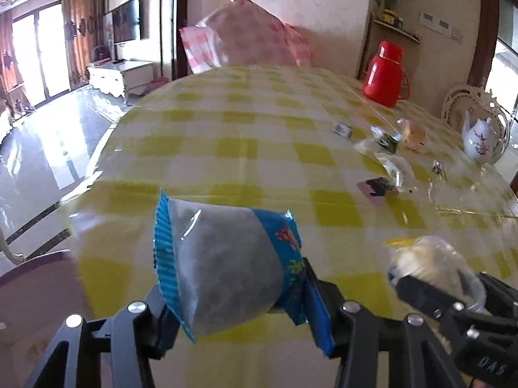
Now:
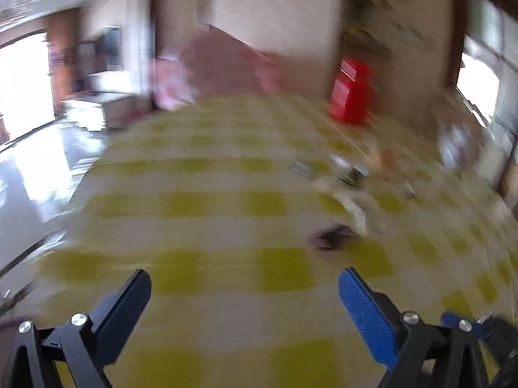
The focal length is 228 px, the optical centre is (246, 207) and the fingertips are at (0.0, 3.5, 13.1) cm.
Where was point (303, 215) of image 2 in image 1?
[348, 168]
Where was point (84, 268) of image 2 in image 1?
[127, 201]
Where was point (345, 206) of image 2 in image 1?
[384, 166]
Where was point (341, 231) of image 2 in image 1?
[384, 182]
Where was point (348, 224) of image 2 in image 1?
[389, 180]
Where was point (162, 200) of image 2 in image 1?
[207, 143]
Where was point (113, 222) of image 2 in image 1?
[156, 160]
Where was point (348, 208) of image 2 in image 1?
[388, 167]
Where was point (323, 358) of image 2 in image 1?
[377, 290]
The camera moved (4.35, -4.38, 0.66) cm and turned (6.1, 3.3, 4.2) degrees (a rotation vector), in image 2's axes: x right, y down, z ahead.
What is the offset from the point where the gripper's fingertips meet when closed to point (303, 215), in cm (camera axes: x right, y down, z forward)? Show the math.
Match in image 1: (348, 168)
Lens distortion: too large to triangulate
Depth ≈ 30.7 cm
Right of the camera ≈ 8.0 cm
Down from the camera ≈ 1.1 cm
From the fingertips = (right, down, depth) − fingertips = (8.0, 1.1, 30.7) − (0.0, 3.5, 13.1) = (8.0, -2.4, 17.6) cm
If I closed now, would that point be between the fingertips? no
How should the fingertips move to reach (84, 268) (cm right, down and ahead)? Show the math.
Match in image 1: (127, 201)
Lens distortion: too large to triangulate
Depth ≈ 20.6 cm
Right of the camera ≈ -18.6 cm
Down from the camera ≈ 7.0 cm
From the fingertips = (right, down, depth) − fingertips = (-18.6, 7.0, 20.6) − (0.0, 3.5, 13.1) = (-18.6, 3.5, 7.5) cm
If I closed now, would that point be between the fingertips? no
